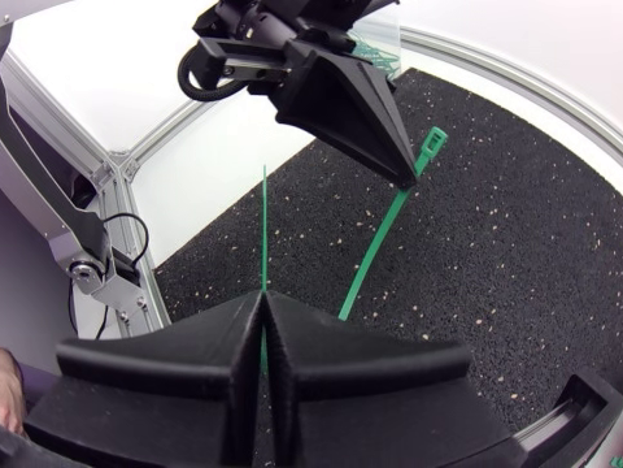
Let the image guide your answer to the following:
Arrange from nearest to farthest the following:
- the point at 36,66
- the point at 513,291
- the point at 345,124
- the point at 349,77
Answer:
the point at 349,77 → the point at 345,124 → the point at 513,291 → the point at 36,66

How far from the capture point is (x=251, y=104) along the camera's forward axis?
23.17 inches

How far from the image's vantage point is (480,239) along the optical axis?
11.68 inches

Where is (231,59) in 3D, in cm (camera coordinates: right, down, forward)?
(-3.6, -8.5, 12.2)

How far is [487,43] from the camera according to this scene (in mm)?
404

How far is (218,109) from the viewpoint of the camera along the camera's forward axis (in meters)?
0.62

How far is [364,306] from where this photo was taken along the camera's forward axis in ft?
1.00

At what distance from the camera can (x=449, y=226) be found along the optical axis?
0.32 metres

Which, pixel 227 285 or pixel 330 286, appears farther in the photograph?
pixel 227 285

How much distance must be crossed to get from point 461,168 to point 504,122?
128mm

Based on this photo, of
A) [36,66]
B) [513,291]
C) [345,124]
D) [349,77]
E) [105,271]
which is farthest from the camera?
[36,66]

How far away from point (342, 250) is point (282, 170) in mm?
166

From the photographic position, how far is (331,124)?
0.16m

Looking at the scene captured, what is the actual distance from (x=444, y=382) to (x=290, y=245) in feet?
1.08

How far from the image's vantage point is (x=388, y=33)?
16.40 inches

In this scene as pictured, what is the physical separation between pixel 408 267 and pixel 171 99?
0.65 meters

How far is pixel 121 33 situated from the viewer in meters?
0.43

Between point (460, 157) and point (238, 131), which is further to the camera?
point (238, 131)

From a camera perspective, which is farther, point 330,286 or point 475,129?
point 475,129

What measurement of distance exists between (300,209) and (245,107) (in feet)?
1.10

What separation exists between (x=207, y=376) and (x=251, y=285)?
12.96 inches

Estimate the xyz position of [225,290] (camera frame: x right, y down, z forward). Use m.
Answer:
(-0.109, 0.073, 0.363)

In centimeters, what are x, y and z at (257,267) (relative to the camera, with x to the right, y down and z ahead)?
(-6.7, 4.2, 36.6)
